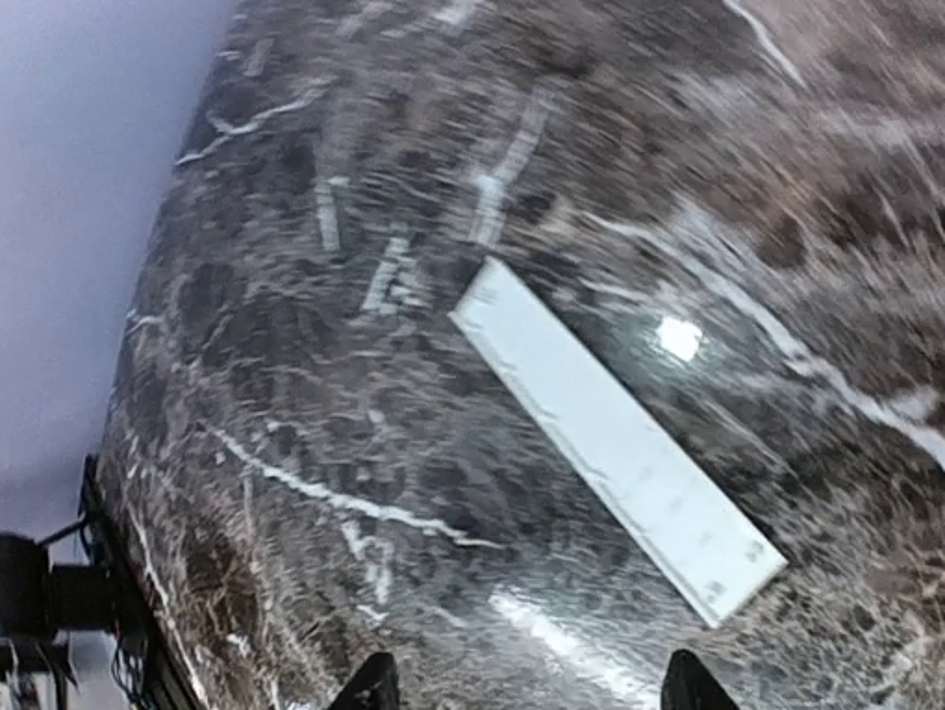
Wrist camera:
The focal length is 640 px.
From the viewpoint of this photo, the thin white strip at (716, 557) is 16.8 cm away.
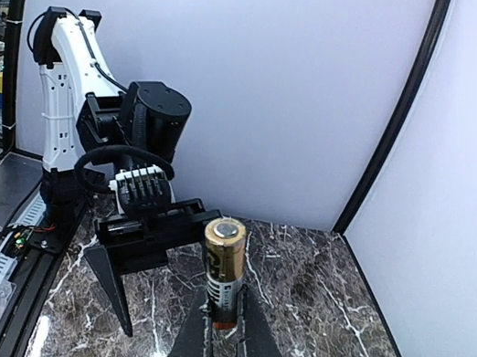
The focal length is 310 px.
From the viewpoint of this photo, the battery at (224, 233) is 8.2 cm away.
